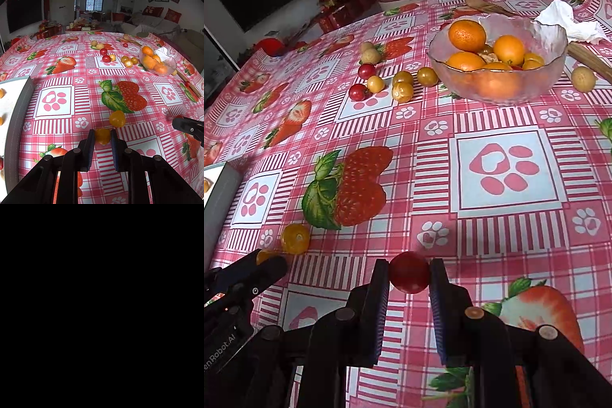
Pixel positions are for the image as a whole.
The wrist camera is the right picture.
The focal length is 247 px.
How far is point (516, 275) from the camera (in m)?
0.12
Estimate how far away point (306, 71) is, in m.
0.39
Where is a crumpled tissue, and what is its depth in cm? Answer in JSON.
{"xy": [570, 26], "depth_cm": 17.7}
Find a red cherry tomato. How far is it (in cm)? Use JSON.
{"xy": [408, 272], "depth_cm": 10.9}
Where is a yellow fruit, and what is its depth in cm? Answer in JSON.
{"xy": [584, 79], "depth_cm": 15.2}
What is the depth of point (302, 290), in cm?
16.2
